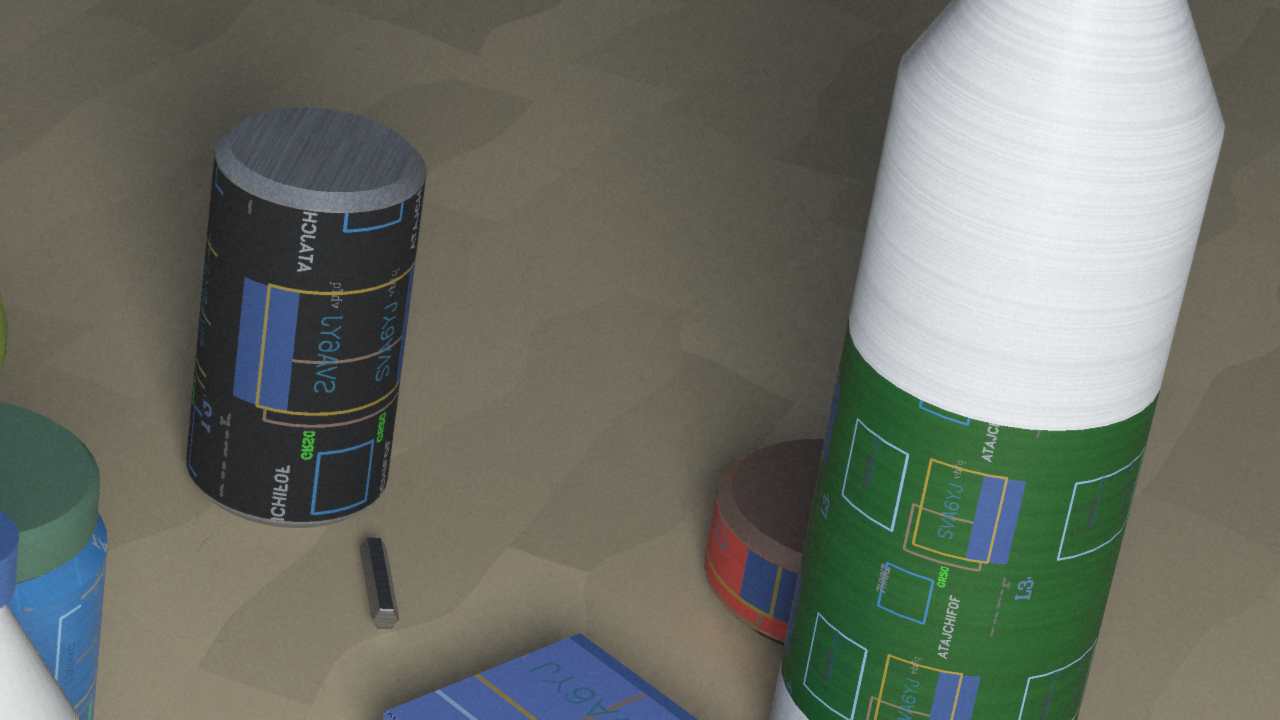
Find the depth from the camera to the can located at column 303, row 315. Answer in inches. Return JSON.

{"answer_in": 42.3}

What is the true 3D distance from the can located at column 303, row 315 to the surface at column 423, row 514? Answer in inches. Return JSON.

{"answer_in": 3.7}

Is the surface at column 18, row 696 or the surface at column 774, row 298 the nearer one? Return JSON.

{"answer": "surface at column 18, row 696"}

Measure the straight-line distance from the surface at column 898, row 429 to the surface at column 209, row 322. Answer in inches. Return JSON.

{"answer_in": 10.2}

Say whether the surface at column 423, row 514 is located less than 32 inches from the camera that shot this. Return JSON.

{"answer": false}

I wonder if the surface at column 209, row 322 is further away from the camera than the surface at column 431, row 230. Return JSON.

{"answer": false}

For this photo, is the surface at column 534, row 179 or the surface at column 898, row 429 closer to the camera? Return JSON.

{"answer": "surface at column 898, row 429"}

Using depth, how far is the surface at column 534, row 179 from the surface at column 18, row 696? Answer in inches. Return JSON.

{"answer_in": 24.1}

